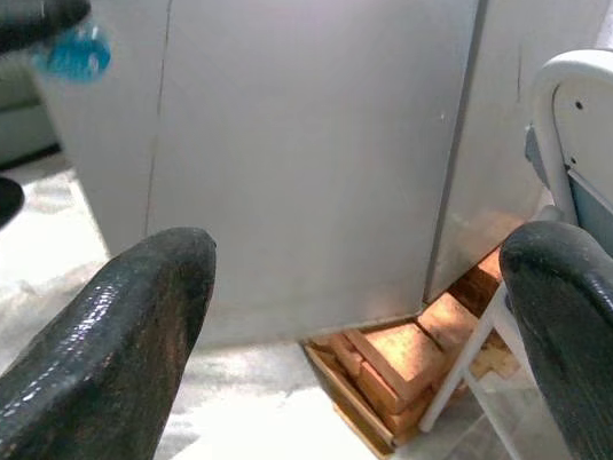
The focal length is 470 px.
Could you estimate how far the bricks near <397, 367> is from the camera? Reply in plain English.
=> The camera is 795mm from the bricks near <397, 367>.
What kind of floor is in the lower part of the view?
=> It's a pale, shiny floor with a mottled, stone-like look.
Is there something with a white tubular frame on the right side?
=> Yes, a white tubular frame stands on the right, partly behind the gripper finger.
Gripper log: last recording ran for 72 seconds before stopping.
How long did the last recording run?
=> 72 seconds
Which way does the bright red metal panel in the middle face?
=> No red panel; it's grey.
